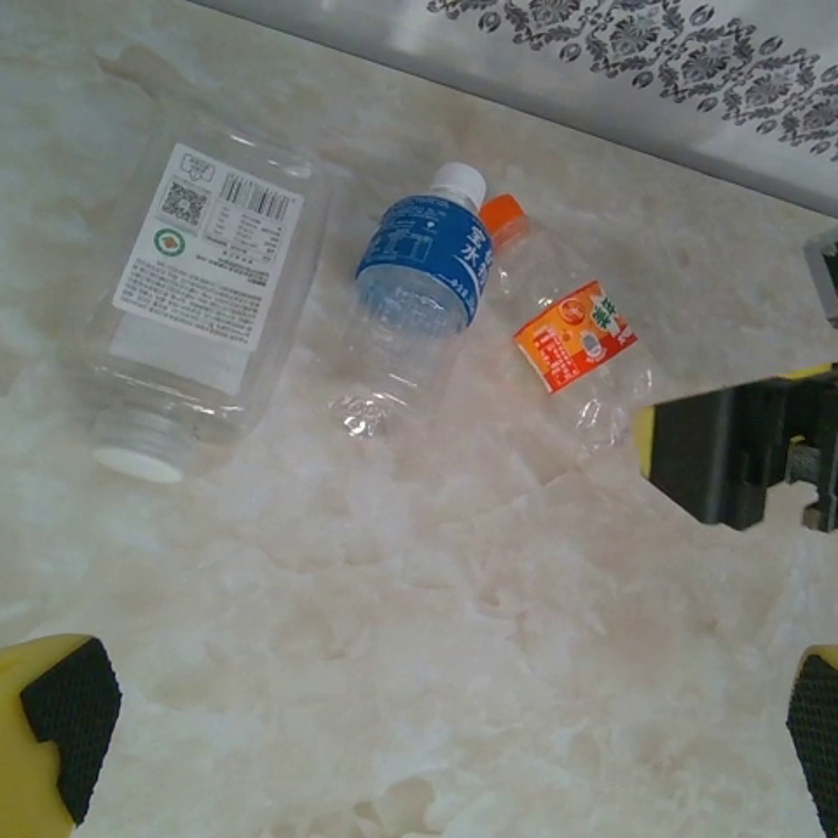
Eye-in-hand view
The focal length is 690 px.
If you sort the blue label at pixel <428, 234> and the orange label at pixel <580, 332> by x ascending, which is at index 0, the orange label at pixel <580, 332> or the blue label at pixel <428, 234>?
Answer:
the blue label
Is it accurate to tell a viewer of this photo that the blue label at pixel <428, 234> sits on the left side of the orange label at pixel <580, 332>?
Answer:
yes
